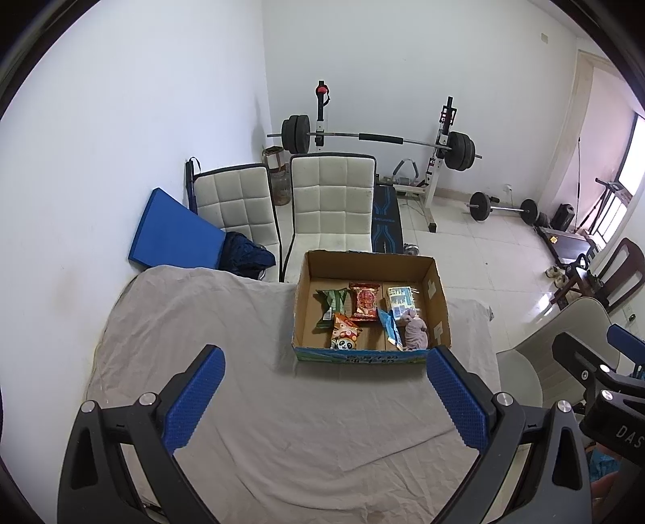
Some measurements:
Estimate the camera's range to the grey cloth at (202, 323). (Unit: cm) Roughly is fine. 61 cm
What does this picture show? An open cardboard box holding several colourful packets and a soft-looking greyish-purple item sits on a cloth-covered table, with two chairs and a barbell on a rack behind it and dark gripper arms in the foreground.
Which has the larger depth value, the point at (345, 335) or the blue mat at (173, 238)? the blue mat
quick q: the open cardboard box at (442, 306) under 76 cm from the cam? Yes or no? yes
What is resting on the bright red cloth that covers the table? The cloth is greyish-beige, not red; a cardboard box rests on it.
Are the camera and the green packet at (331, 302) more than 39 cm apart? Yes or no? yes
